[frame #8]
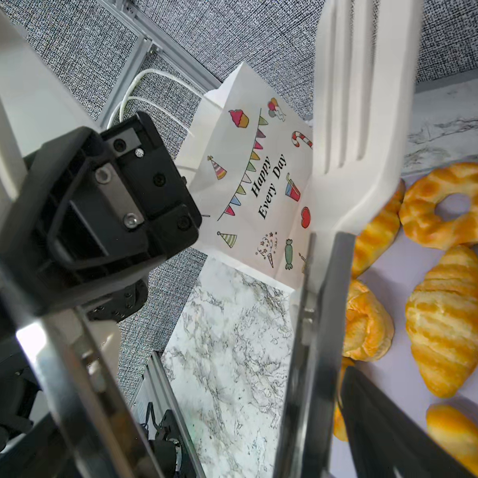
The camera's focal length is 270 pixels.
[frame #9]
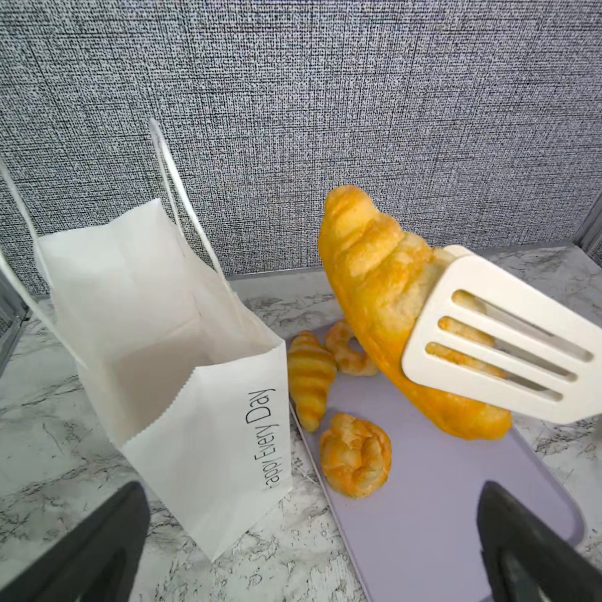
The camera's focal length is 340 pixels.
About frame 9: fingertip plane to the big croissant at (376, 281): 2.9 in
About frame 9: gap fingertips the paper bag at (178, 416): 5.4 in
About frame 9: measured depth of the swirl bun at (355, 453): 15.4 in
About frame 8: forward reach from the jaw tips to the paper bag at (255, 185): 10.4 in
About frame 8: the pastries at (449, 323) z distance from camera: 9.9 in
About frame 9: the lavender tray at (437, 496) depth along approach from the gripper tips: 8.1 in
